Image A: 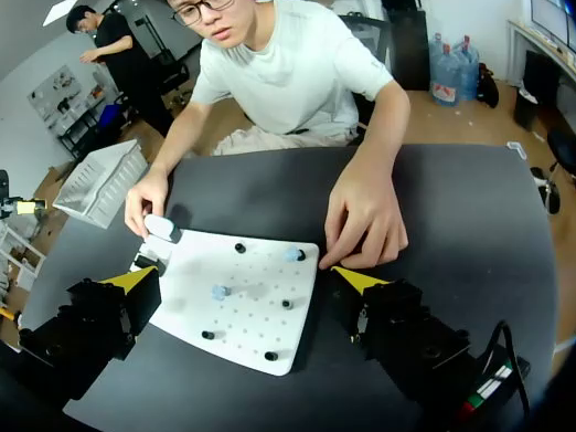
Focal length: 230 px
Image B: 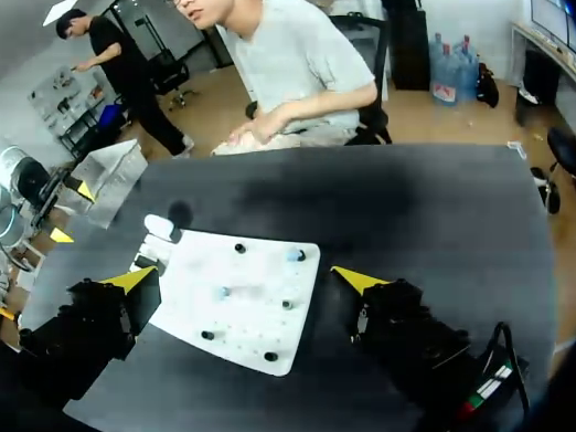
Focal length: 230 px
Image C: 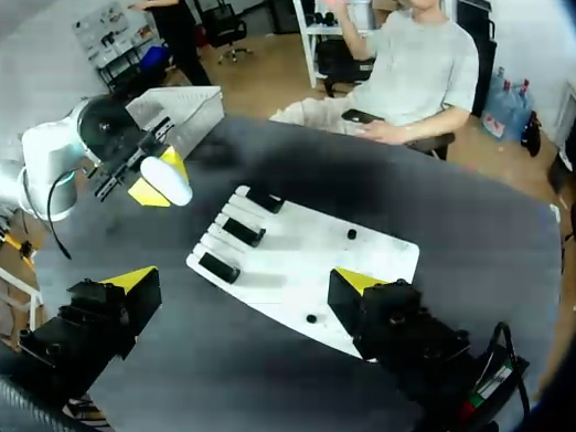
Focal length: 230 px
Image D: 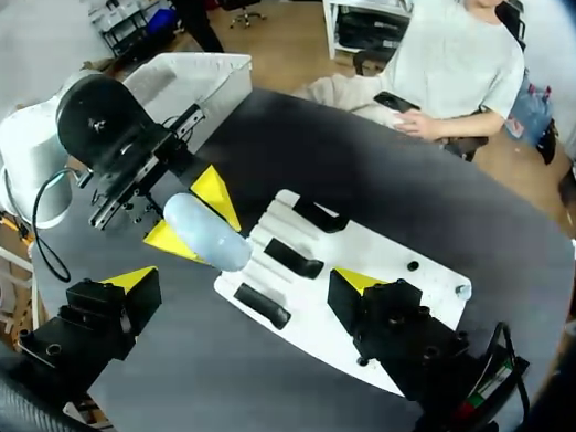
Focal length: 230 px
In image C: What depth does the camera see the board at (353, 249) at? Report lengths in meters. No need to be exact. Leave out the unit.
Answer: 0.30
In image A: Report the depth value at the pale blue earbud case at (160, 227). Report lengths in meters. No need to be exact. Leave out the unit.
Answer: 0.31
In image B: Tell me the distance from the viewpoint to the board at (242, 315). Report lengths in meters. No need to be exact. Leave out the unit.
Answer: 0.25
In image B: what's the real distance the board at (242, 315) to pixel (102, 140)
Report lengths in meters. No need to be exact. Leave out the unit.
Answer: 3.70
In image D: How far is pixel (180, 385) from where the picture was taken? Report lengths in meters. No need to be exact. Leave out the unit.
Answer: 0.22
